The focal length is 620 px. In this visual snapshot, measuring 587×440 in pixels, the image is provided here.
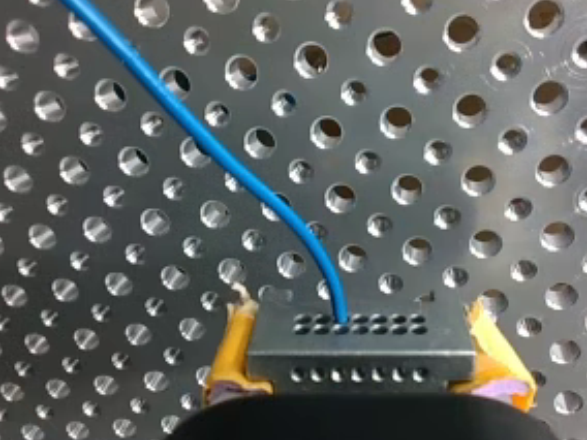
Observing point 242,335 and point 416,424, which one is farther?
point 242,335

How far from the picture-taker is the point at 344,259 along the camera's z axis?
0.634ft

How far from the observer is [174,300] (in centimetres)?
21.2

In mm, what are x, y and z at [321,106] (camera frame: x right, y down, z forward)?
(8, -32, 174)

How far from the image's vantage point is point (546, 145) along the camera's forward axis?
0.164 m

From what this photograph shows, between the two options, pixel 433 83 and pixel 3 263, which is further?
pixel 3 263

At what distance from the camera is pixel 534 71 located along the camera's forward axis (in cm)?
15.8

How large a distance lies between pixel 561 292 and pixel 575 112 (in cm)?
5.6

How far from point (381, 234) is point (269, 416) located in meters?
0.112

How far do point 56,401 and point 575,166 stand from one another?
0.201 meters

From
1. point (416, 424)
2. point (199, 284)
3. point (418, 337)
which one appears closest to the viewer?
point (416, 424)

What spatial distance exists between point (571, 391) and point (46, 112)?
0.607 feet

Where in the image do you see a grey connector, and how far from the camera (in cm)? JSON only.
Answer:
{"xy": [360, 348], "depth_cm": 11.3}

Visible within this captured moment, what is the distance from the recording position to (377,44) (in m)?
0.170

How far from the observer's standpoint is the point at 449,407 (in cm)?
7.9

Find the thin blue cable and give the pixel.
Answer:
[209, 143]

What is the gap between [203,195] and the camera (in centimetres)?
19.4

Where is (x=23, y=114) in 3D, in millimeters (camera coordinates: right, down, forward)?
(-80, -31, 196)

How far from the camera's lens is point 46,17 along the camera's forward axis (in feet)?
0.596
